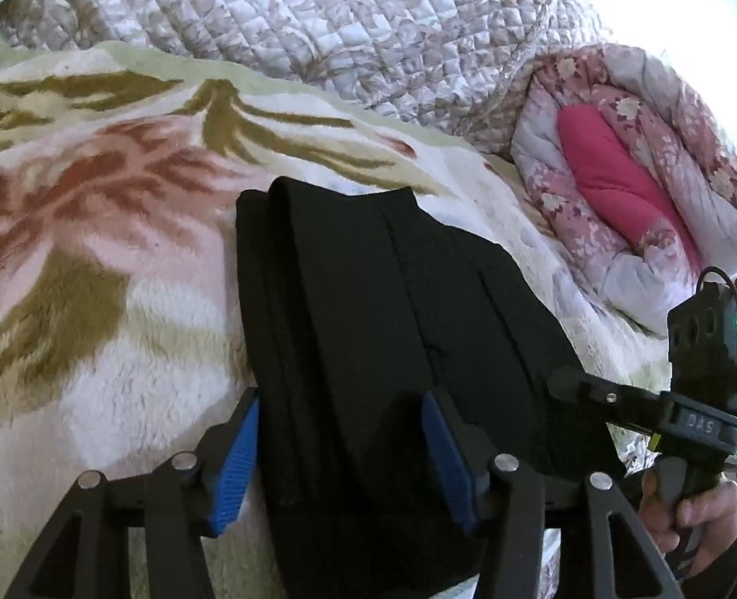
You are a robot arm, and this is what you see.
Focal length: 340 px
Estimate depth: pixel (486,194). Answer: About 37.4 cm.
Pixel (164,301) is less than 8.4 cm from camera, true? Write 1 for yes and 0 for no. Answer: 0
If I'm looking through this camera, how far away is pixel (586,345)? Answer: About 26.9 cm.
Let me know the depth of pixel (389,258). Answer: About 16.7 cm.
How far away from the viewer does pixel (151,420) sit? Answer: About 9.1 cm.
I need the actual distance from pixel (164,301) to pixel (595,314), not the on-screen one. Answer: About 36.2 cm.
